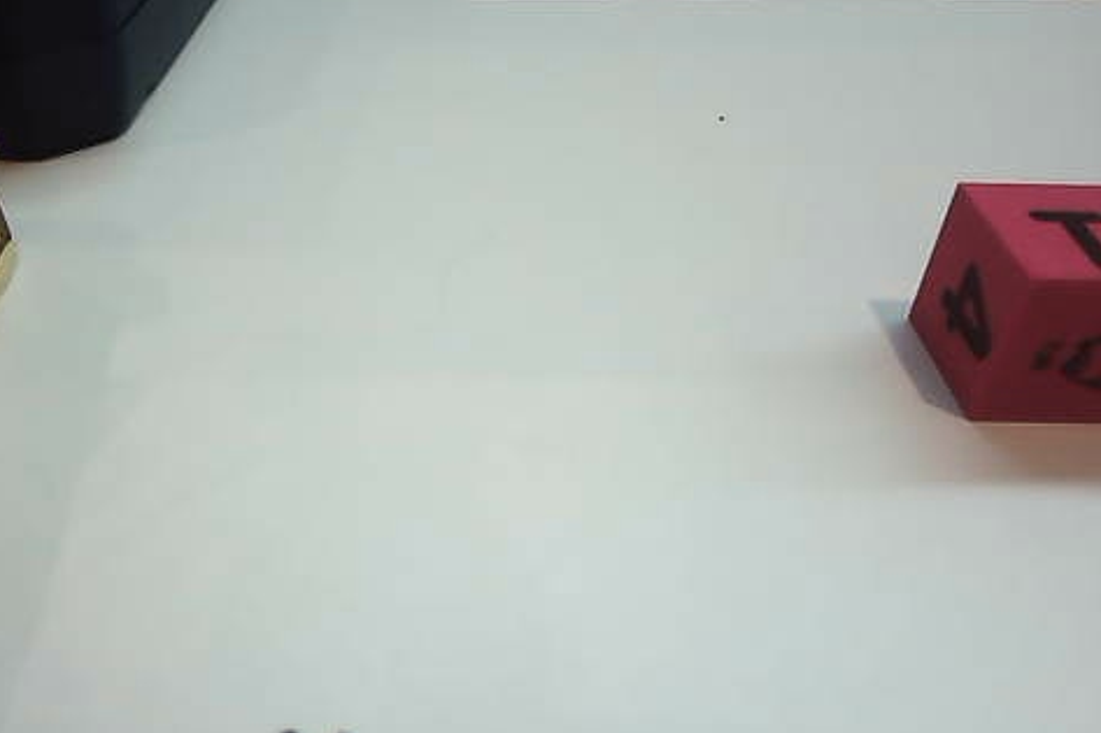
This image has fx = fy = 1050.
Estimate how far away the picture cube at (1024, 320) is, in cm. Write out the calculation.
Physical size ~ 6.9 cm
Endpoints: (1024, 184), (1024, 422)
Apparent size = 422 - 184 = 238 px
Distance = focal length * physical size / apparent size = 1050 * 6.9 / 238 = 30.4 cm
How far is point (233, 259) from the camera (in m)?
0.370
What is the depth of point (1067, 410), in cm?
30.1
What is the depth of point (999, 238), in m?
0.292
